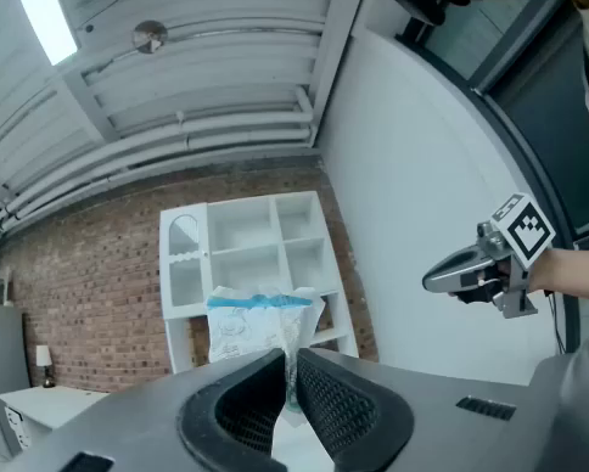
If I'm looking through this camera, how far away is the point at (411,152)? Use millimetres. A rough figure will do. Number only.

856

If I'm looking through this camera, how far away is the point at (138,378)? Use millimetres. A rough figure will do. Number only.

822

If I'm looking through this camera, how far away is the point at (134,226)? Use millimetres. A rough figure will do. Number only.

1236

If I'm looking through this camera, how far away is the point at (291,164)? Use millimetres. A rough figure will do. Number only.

1690

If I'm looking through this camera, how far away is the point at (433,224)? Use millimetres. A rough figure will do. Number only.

791

